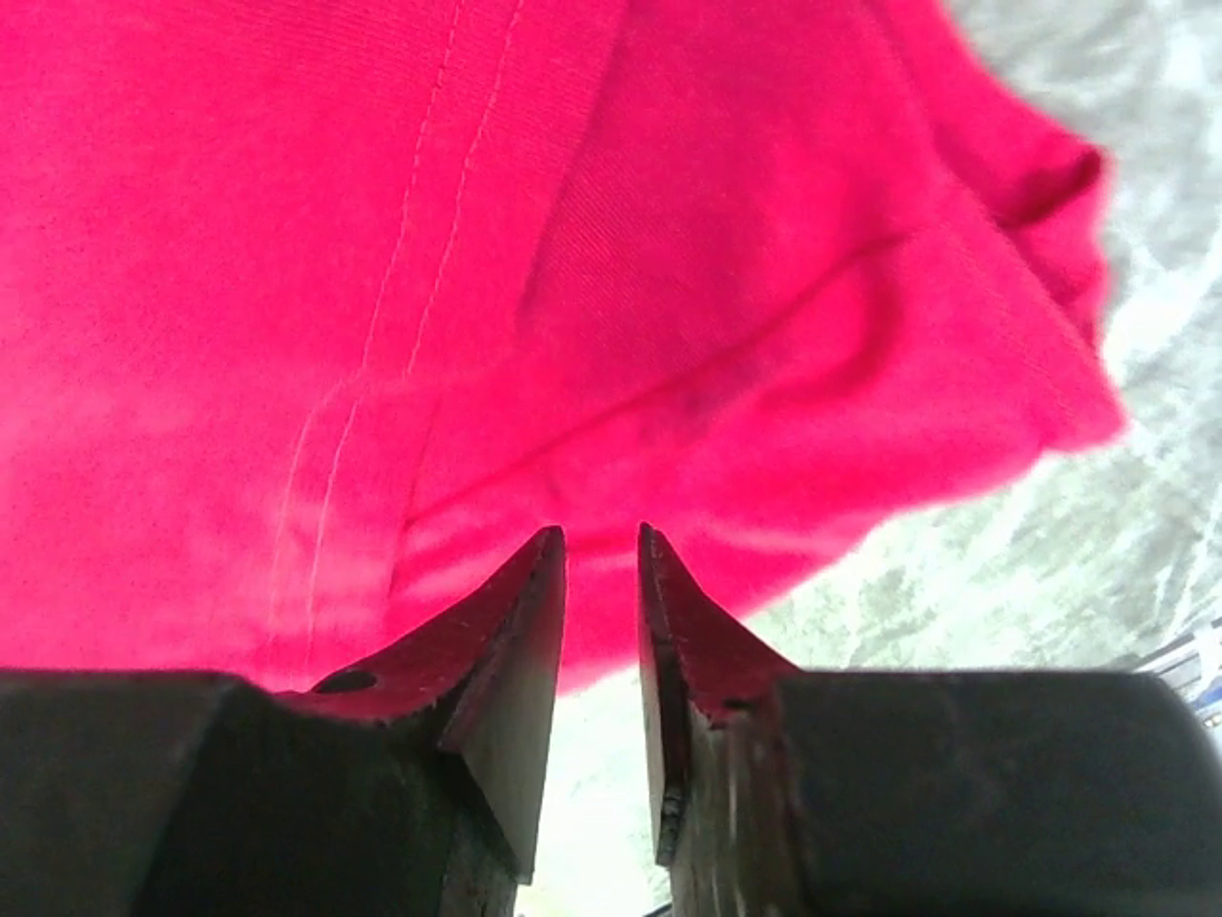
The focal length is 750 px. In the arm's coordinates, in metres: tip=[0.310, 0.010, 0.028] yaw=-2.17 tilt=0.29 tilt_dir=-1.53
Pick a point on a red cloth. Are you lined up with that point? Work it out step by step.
Red cloth: pixel (384, 287)
Going straight down, the gripper lands at: (586, 499)
Offset right in the image ≈ -0.030 m
Offset up in the image ≈ 0.055 m
Image right, in the arm's axes = (cos(yaw), sin(yaw)) = (cos(-2.17), sin(-2.17)) = (-0.564, -0.826)
Image up, in the arm's axes = (-sin(yaw), cos(yaw)) = (0.826, -0.564)
Move = offset right · image right + offset up · image up = -0.030 · (-0.564, -0.826) + 0.055 · (0.826, -0.564) = (0.062, -0.006) m
New position = tip + move = (0.310, 0.010) + (0.062, -0.006) = (0.372, 0.004) m
Distance to move = √(0.062² + (-0.006)²) = 0.062 m
Lined up (within 0.02 m)? 0.062 ≥ 0.02, so no
